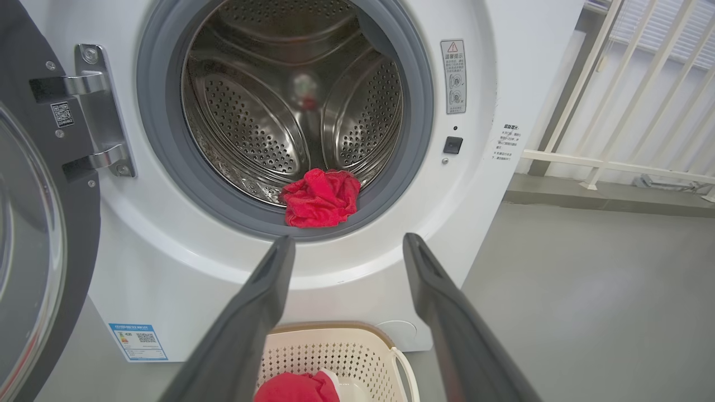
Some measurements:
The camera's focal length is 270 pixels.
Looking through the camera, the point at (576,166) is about 1281mm away.
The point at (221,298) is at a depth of 380mm.
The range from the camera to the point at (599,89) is 1074mm.
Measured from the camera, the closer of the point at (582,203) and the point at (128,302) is the point at (128,302).
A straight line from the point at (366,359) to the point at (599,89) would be 1386mm long.
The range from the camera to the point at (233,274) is 359mm.
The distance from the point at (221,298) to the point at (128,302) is 152mm.
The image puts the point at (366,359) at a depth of 428mm.
